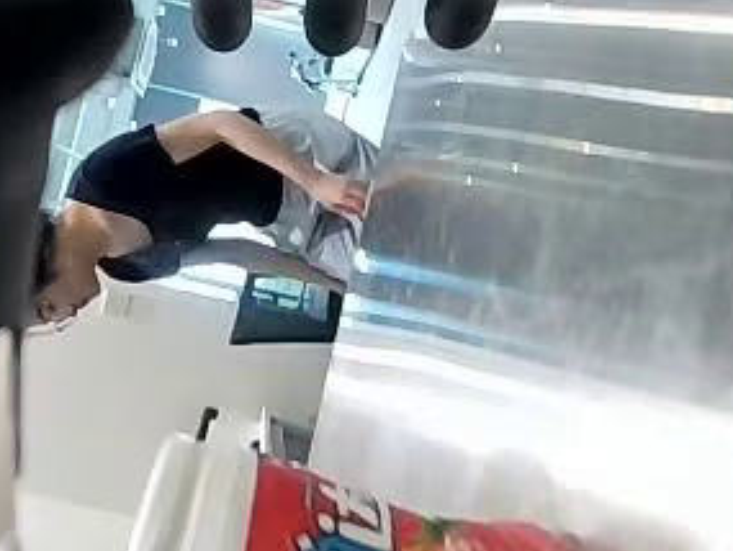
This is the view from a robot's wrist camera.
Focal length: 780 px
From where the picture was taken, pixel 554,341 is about 27.4 centimetres away.
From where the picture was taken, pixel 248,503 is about 16.3 centimetres away.
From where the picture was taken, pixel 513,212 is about 33.2 centimetres away.
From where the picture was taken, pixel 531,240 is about 30.8 centimetres away.
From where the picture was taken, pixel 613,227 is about 24.9 centimetres away.
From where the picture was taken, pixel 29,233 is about 6.4 centimetres away.
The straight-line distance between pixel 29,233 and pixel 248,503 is 11.1 centimetres.
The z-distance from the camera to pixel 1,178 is 5.6 centimetres.
